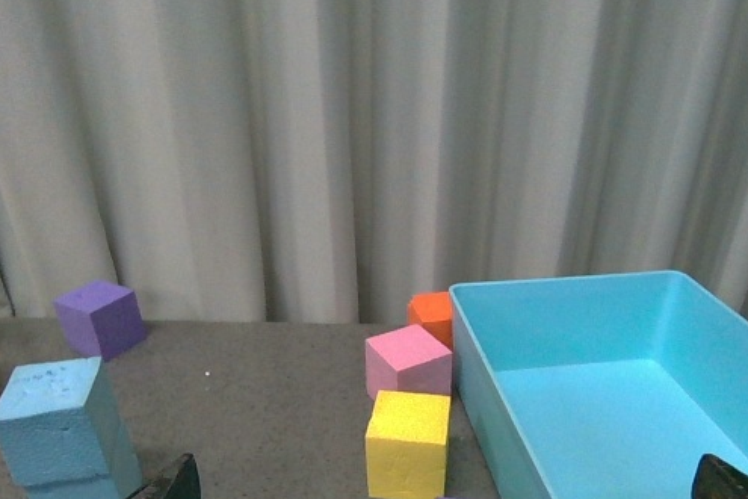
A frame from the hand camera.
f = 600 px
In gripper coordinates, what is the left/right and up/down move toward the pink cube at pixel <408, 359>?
1.2 centimeters right; 21.3 centimeters down
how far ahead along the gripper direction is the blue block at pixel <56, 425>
22.2 centimeters
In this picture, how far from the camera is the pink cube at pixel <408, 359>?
52.9 centimeters
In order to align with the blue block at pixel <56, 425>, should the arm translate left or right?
Left
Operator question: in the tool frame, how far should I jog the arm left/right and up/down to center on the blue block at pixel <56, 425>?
21.6 centimeters left; 16.8 centimeters down
